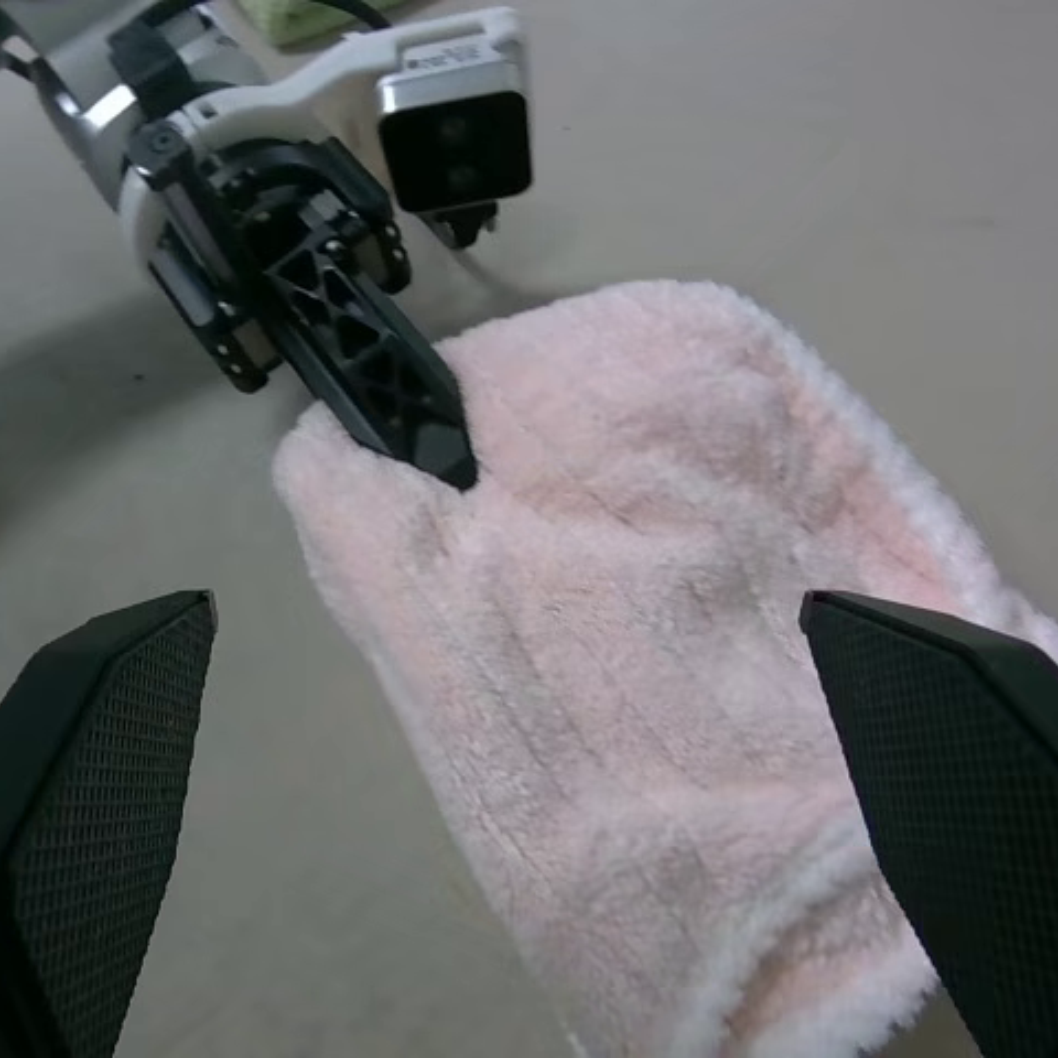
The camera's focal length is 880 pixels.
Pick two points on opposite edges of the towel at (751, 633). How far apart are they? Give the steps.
Physical span ≈ 13.4 cm
Edge pixels: (446, 817), (958, 509)
Apparent span = √((958 - 446)² + (817 - 509)²) = 598 px
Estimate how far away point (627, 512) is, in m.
0.196
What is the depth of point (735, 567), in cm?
19.3
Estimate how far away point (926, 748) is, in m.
0.078
